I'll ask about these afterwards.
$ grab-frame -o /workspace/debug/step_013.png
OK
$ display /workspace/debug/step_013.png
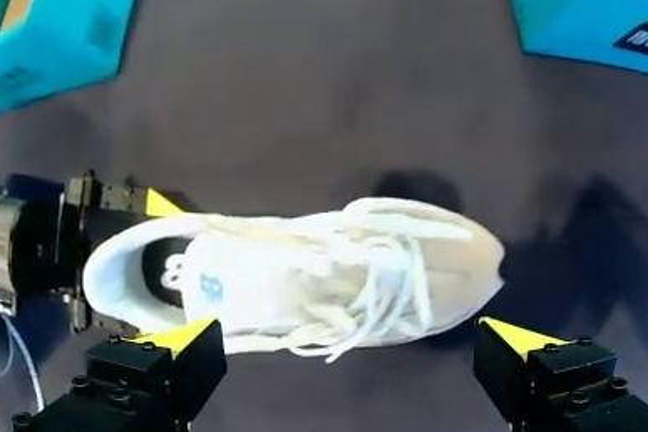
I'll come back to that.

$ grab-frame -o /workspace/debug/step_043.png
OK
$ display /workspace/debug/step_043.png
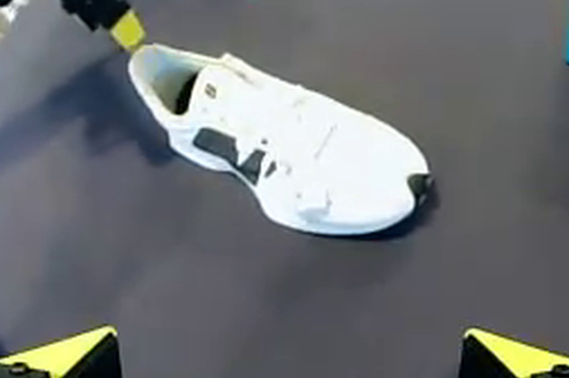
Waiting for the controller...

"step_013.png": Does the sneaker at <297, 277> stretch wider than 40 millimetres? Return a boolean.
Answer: true
